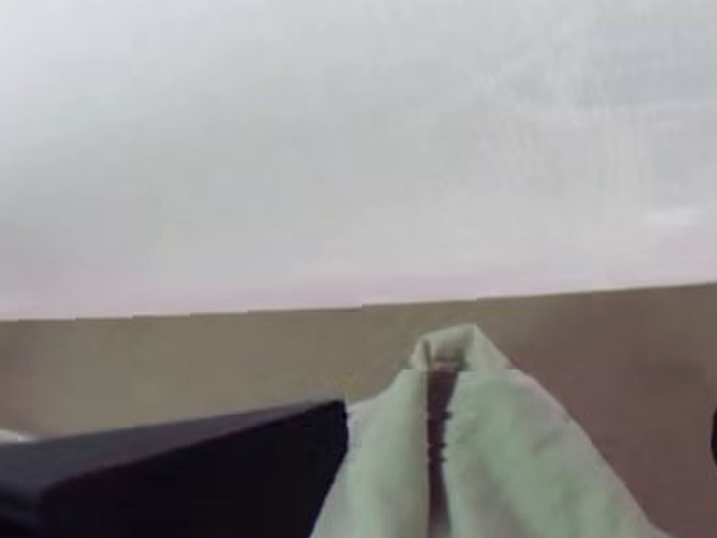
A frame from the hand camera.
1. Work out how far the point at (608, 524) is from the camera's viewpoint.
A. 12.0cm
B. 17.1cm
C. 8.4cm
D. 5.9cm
B.
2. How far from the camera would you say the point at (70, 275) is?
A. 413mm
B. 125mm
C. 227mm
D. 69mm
A.
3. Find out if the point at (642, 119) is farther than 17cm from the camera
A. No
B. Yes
B.
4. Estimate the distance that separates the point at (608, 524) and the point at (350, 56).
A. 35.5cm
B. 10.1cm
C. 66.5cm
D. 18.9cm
D.
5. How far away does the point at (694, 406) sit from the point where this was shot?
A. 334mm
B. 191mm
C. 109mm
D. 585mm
B.
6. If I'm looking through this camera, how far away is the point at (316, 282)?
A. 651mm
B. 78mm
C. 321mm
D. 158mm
C.
